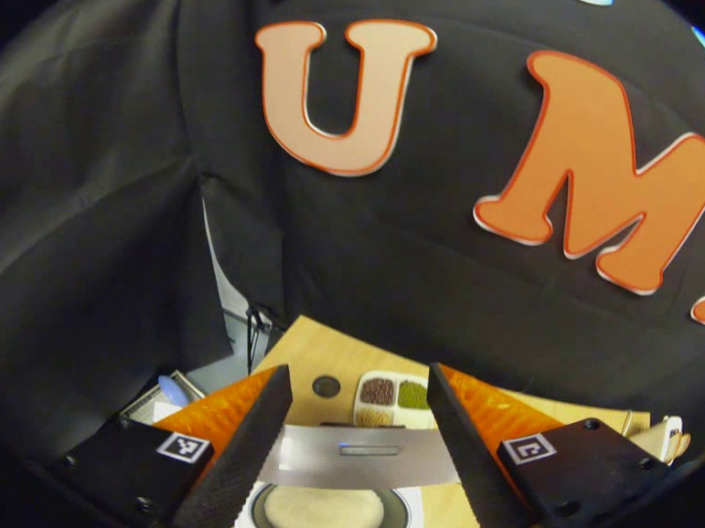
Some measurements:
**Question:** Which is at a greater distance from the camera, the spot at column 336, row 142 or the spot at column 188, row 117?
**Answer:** the spot at column 188, row 117

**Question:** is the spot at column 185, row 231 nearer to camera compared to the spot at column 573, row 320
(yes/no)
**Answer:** no

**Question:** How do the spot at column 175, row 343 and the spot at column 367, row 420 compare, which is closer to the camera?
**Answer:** the spot at column 367, row 420

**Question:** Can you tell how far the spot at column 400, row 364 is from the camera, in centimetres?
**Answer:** about 59.8 centimetres

